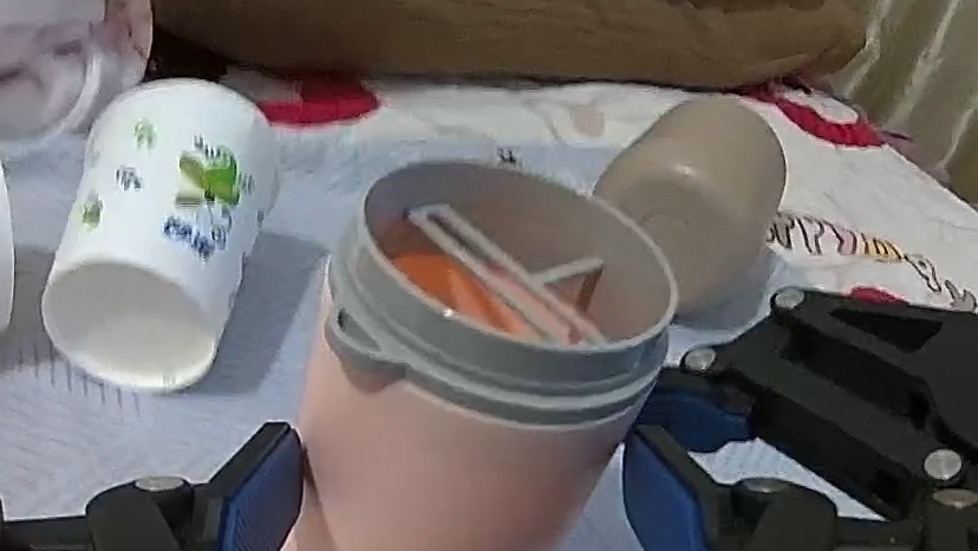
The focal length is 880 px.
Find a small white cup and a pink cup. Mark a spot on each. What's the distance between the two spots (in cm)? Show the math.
Small white cup: at (180, 182), depth ≈ 25.3 cm
Pink cup: at (461, 438), depth ≈ 13.7 cm
Offset in the image plane ≈ 9.5 cm
Depth offset = 25.3 - 13.7 = 11.6 cm
Distance = sqrt(offset in the image plane^2 + depth offset^2) = sqrt(9.5^2 + 11.6^2) = 15.0 cm
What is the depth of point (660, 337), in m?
0.142
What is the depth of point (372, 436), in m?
0.144
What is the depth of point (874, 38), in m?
1.199
